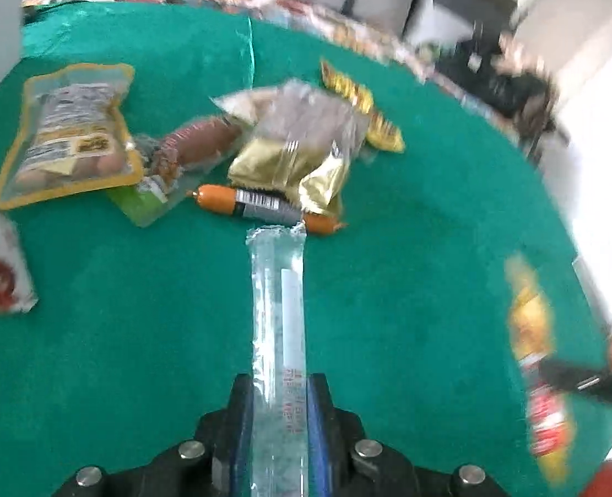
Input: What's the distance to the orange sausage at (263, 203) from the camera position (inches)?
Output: 8.0 inches.
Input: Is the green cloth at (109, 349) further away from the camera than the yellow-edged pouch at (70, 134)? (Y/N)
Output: N.
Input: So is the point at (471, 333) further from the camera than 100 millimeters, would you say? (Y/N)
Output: Y.
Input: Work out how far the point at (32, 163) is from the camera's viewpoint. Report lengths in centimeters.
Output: 14.7 centimeters.
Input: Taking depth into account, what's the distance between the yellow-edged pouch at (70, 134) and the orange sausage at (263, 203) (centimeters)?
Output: 13.1 centimeters.
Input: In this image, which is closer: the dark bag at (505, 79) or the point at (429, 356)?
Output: The point at (429, 356).
